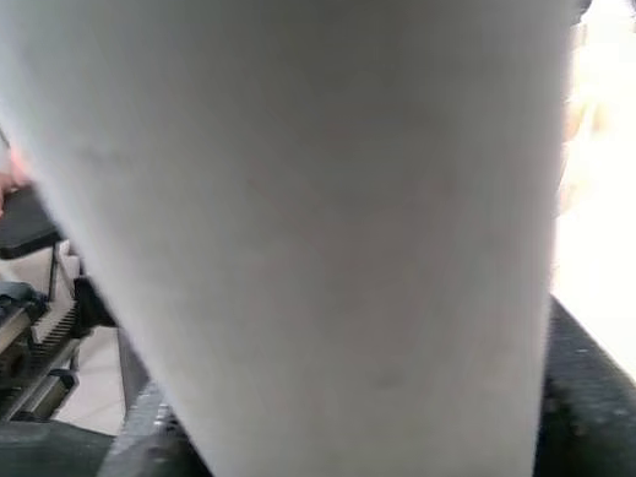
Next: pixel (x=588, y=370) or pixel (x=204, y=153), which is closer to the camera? Pixel (x=204, y=153), it seems.
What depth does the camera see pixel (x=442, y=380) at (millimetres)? Its depth is about 54 mm.
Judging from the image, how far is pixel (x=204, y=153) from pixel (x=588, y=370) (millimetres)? Around 54 mm.
